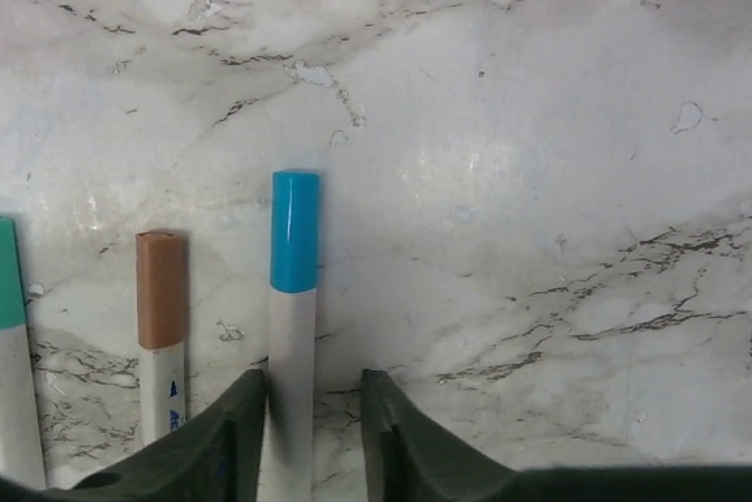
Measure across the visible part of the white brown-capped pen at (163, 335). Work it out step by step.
Actual size ≈ 1.2 cm
Opposite edges: (138, 337), (185, 335)
Size in the image = √((185 - 138)² + (337 - 335)²) = 47 px
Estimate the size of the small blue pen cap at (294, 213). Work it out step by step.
Actual size ≈ 3.1 cm
Opposite edges: (293, 292), (296, 171)
Size in the image = √((296 - 293)² + (292 - 171)²) = 121 px
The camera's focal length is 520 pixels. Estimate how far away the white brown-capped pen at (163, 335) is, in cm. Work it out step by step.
Distance = focal length × actual size / size in the image = 520 × 1.2 / 47 = 13.3 cm
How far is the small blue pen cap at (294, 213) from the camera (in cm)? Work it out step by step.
Distance = focal length × actual size / size in the image = 520 × 3.1 / 121 = 13.3 cm
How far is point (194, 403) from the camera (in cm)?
15.6
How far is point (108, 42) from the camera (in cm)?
12.8
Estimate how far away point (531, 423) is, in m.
0.15
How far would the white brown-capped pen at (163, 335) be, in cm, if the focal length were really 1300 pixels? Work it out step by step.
Distance = focal length × actual size / size in the image = 1300 × 1.2 / 47 = 33.2 cm
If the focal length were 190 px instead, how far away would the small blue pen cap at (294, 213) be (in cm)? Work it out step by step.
Distance = focal length × actual size / size in the image = 190 × 3.1 / 121 = 4.9 cm
